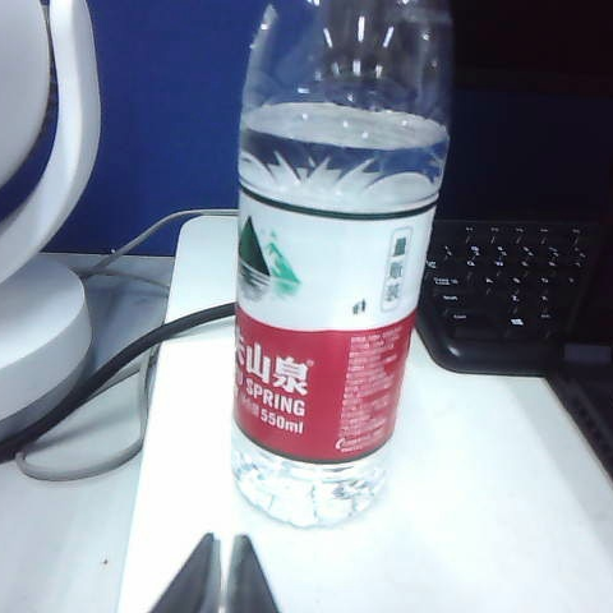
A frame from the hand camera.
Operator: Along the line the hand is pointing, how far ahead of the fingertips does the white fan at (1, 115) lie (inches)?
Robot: About 8.1 in, forward only.
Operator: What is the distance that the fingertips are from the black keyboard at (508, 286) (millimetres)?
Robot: The fingertips are 314 mm from the black keyboard at (508, 286).
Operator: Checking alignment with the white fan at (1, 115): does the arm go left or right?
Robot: Left for the white fan at (1, 115).
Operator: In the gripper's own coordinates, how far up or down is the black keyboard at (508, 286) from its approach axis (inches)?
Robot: The gripper's vertical error to the black keyboard at (508, 286), expressed in its own frame, is 3.4 in down.
